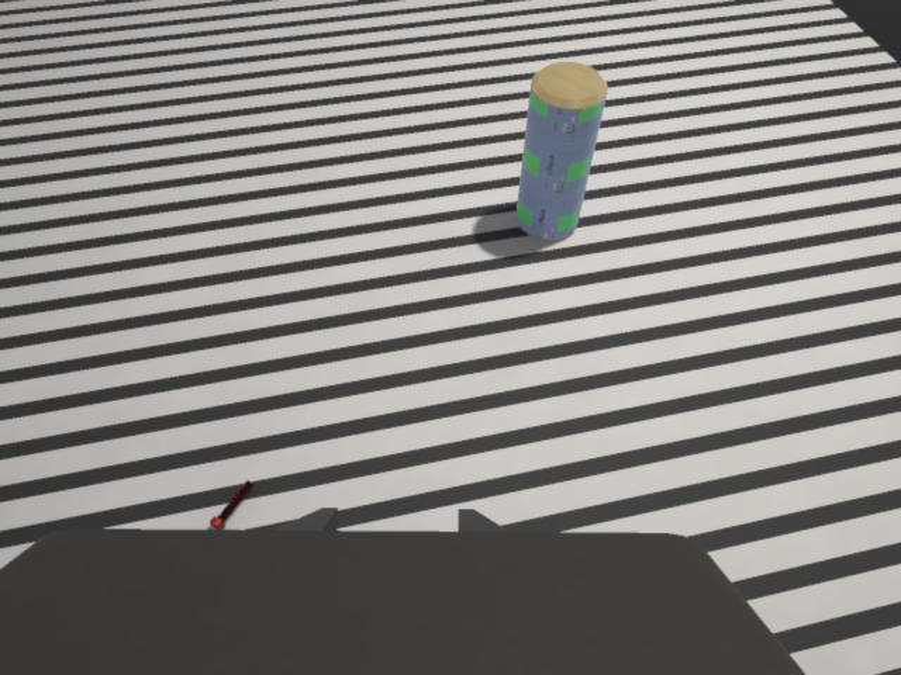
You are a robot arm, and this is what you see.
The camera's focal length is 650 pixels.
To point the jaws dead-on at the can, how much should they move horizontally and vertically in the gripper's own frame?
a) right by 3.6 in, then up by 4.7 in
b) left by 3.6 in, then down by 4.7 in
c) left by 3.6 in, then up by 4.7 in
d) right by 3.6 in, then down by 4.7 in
a) right by 3.6 in, then up by 4.7 in
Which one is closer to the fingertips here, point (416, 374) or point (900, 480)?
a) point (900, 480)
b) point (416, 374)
b) point (416, 374)
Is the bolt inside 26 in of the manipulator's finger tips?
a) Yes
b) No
a) Yes
